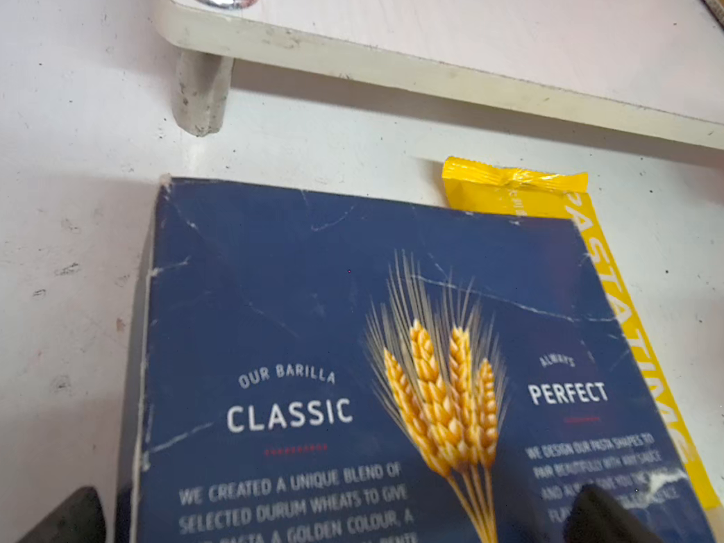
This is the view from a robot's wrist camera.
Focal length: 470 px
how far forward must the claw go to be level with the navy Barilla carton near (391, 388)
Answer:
2.4 centimetres more.
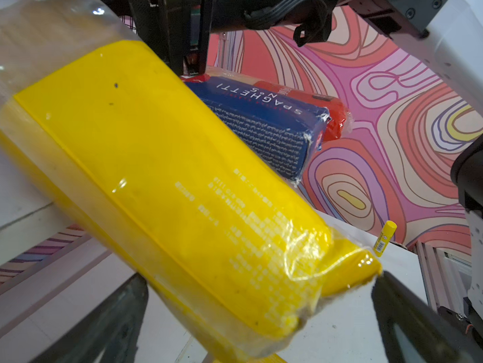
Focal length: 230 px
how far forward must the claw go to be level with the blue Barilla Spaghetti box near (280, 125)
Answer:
6.3 centimetres more.
